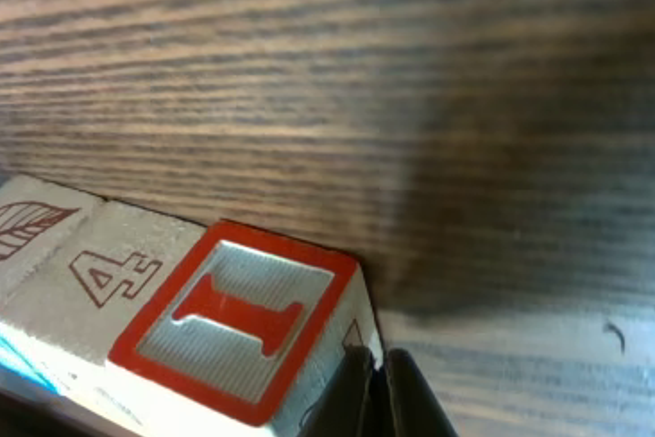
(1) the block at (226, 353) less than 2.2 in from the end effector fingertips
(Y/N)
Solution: Y.
